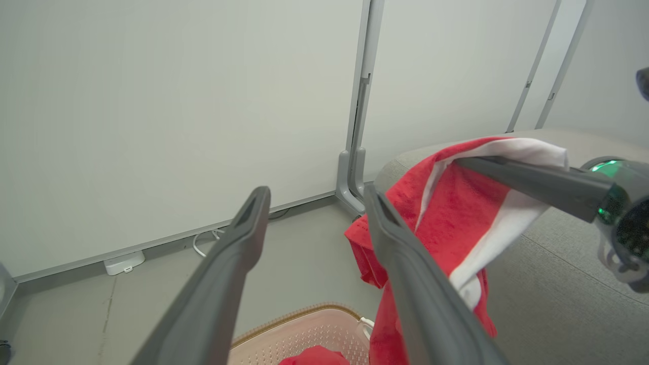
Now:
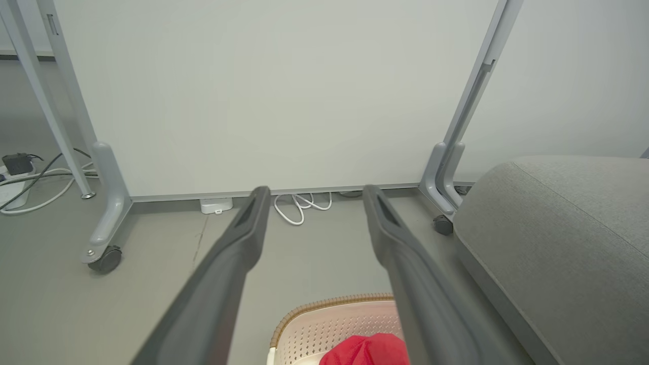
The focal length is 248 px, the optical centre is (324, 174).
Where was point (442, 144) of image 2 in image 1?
[345, 152]
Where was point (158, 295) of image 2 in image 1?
out of view
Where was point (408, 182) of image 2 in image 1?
[326, 191]
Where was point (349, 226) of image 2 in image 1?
[275, 248]
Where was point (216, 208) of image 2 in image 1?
[124, 265]
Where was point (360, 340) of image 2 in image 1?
[291, 361]
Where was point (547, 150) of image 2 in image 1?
[434, 140]
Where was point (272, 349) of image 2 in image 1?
out of view
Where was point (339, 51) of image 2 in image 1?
[223, 83]
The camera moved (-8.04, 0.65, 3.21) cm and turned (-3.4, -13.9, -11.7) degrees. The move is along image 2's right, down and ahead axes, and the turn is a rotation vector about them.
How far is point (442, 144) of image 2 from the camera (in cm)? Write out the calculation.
In image 1: (345, 152)
Lens distortion: small
Without the rotation = (345, 152) rotated by (3.4, 13.9, 11.7) degrees = (414, 147)
Disparity in x = 414 - 442 = -28 px
Pixels from centre = 414 - 324 = 90 px
Depth = (focal length * move right - pixels from centre * move ahead) / disparity = (248 * (-8.04) - 90 * 3.21) / (-28) = (-1993.92 - 288.9) / (-28) = -2282.82 / (-28) = 81.5 cm
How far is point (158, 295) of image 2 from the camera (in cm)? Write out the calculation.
In image 1: out of view, so can't triangulate
Estimated depth: about 53.9 cm
